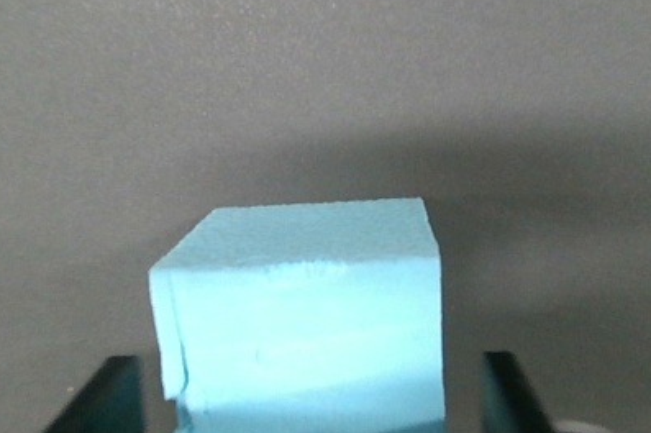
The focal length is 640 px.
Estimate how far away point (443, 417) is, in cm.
12.1
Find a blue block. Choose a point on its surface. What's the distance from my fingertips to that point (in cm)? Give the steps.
Where the fingertips would meet: pixel (314, 399), depth ~ 16.4 cm
Blue block: pixel (295, 312), depth ~ 12.0 cm
Ahead = object depth - fingertip depth = 12.0 - 16.4 = -4.4 cm
Right of the fingertips ~ -0.1 cm
Down from the fingertips ~ -3.3 cm
Straight-line distance = sqrt(ahead**2 + right**2 + down**2) = sqrt((-4.4)**2 + (-0.1)**2 + (-3.3)**2) = 5.5 cm
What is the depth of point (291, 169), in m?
0.177
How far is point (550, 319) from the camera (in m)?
0.181
